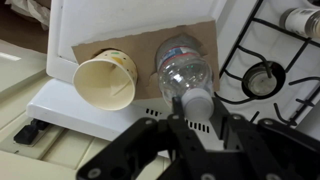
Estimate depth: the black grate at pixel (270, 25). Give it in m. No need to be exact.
The depth of the black grate at pixel (270, 25) is 0.34m.
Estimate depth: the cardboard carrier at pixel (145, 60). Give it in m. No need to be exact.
The depth of the cardboard carrier at pixel (145, 60) is 0.26m.
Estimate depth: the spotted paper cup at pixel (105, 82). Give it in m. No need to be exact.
The depth of the spotted paper cup at pixel (105, 82) is 0.28m.
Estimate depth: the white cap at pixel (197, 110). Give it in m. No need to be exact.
The depth of the white cap at pixel (197, 110) is 0.16m.
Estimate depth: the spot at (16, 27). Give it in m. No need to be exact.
The depth of the spot at (16, 27) is 0.54m.
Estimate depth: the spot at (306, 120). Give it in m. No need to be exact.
The depth of the spot at (306, 120) is 0.49m.
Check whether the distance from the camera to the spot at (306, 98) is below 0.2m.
No
